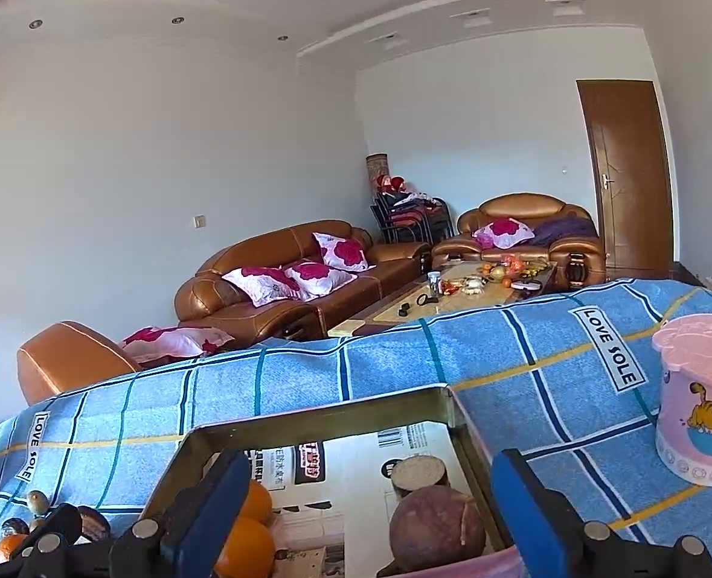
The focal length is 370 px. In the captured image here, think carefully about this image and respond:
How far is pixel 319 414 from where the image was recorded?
0.827 feet

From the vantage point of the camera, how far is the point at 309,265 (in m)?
2.719

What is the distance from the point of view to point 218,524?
0.250 ft

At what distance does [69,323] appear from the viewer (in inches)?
42.79

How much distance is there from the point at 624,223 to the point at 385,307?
10.552ft

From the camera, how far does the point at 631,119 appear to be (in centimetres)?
284.8

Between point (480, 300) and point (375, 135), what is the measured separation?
137.56 inches

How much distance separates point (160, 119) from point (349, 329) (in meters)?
2.228

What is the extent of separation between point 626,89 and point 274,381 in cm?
448.5

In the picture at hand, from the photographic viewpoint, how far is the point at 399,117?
13.804 ft

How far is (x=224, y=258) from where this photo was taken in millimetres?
2570

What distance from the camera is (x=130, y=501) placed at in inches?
9.05

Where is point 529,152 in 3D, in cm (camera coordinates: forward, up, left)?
(356.0, 155.9, -184.4)

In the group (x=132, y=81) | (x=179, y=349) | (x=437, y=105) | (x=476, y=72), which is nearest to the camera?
(x=179, y=349)

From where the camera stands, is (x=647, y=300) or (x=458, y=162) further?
(x=458, y=162)

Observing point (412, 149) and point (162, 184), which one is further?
point (412, 149)

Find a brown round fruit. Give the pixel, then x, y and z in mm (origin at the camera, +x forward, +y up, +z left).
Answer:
(436, 532), at (127, -100, -34)

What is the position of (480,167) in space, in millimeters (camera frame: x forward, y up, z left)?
(3879, 1414, -1369)
